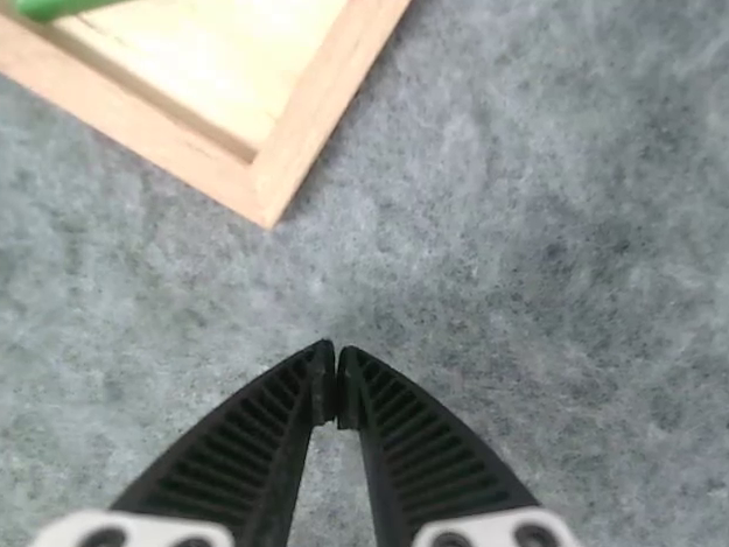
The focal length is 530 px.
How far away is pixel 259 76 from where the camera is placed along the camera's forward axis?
0.375 ft

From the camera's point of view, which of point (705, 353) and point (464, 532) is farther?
point (705, 353)

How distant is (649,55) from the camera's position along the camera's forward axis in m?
0.125

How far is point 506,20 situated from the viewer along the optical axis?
0.121m

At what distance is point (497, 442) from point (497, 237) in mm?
55

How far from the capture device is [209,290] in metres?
0.128

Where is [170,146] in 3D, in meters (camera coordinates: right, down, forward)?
(-0.041, -0.027, 0.111)

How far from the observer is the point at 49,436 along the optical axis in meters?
0.132

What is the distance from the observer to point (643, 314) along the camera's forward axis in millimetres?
138

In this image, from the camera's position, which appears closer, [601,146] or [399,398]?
[399,398]

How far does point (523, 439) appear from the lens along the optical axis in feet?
0.469

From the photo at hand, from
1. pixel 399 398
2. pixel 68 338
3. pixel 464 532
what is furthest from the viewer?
pixel 68 338

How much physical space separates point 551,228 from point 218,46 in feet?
0.289

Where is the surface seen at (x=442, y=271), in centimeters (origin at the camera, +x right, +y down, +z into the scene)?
(1.9, -0.1, 13.2)

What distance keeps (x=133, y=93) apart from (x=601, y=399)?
0.135m

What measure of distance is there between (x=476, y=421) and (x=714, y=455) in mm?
70

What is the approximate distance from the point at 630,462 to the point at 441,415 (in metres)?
0.079

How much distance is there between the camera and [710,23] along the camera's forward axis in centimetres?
12.4

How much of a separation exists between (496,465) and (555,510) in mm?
75

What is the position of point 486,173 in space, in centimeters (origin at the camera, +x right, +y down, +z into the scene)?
(2.9, -2.4, 12.8)

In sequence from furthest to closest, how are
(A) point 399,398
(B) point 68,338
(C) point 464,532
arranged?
(B) point 68,338 > (A) point 399,398 > (C) point 464,532

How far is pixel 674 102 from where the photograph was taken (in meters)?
0.129

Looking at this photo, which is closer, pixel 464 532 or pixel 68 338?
pixel 464 532
